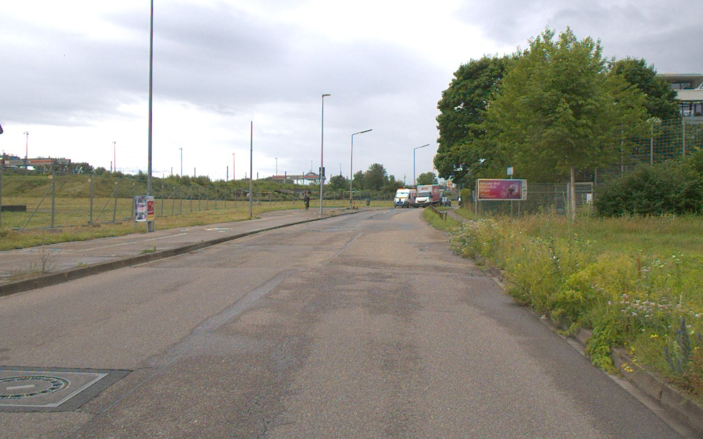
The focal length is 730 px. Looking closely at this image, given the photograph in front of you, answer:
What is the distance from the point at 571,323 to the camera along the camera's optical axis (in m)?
8.59

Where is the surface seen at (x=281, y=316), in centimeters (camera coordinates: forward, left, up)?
(902, 86, -113)

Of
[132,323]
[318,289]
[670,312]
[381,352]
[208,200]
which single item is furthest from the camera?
[208,200]

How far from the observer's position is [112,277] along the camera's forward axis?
510 inches

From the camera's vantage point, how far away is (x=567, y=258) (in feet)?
33.4

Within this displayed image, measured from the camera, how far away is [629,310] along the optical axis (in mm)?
7086

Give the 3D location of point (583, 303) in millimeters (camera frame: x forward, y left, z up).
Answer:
(8482, -2686, -931)

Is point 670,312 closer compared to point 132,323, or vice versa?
point 670,312

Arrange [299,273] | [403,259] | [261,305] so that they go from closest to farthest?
[261,305]
[299,273]
[403,259]

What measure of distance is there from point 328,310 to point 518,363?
10.6 feet

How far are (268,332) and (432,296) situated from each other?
3.78m

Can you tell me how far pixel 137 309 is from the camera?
9.28 m

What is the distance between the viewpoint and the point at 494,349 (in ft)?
23.9

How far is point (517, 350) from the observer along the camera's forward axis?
7344mm

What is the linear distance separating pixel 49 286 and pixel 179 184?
120 ft

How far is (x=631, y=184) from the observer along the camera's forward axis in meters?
27.9

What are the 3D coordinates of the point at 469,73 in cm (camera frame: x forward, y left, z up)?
(6848, -1111, 1314)

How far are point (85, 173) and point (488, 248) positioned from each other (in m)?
17.8

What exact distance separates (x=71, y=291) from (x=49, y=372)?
16.8ft

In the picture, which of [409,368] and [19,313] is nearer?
[409,368]

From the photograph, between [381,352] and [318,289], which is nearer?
[381,352]

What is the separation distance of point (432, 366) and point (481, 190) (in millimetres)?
22736

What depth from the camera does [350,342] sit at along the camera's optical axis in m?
7.47
